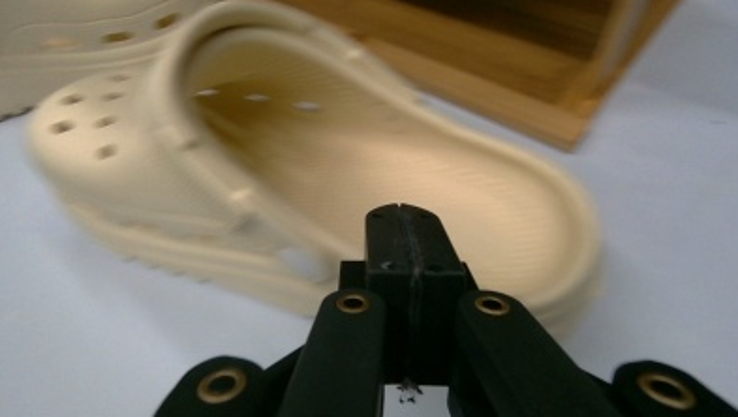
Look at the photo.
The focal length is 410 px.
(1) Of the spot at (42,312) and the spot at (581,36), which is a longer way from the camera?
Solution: spot at (581,36)
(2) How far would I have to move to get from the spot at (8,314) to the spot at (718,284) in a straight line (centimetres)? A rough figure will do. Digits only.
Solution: 34
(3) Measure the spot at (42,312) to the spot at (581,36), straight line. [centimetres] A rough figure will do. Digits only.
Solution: 36
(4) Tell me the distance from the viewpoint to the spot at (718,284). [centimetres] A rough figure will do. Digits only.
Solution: 18
